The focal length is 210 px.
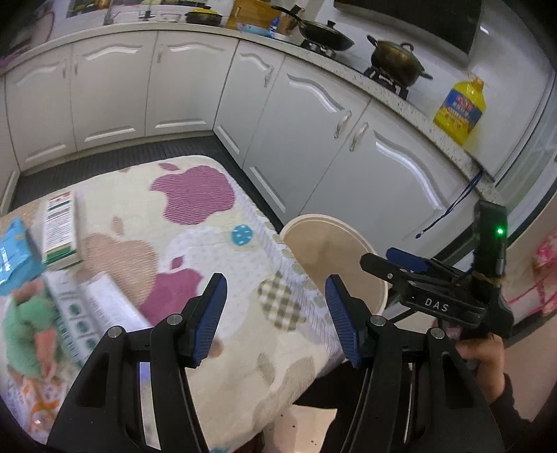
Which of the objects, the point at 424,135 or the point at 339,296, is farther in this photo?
the point at 424,135

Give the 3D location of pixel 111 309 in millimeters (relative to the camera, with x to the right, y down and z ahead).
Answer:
(-154, 77, 147)

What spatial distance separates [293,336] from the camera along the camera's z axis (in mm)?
220

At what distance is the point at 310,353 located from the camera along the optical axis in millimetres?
211

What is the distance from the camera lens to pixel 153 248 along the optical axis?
22.5cm

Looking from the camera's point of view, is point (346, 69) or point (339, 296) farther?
point (346, 69)

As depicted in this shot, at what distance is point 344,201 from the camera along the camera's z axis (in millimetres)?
688

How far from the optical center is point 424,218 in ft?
1.585

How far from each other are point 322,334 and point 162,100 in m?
1.294

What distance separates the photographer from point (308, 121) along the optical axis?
2.319 ft

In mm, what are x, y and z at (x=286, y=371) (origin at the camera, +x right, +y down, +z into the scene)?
(11, 151, 190)

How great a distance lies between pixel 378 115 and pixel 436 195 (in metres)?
0.276

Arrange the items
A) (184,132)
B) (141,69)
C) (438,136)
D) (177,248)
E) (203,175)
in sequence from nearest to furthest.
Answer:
(177,248) < (203,175) < (438,136) < (141,69) < (184,132)

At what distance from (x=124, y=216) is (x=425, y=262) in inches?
15.16

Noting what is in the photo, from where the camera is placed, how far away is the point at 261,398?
0.163 metres

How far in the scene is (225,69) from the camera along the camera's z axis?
0.979 metres

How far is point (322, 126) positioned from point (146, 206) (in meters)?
0.620

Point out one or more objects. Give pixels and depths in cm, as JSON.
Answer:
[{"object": "cabinets", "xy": [348, 146], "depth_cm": 61.7}]
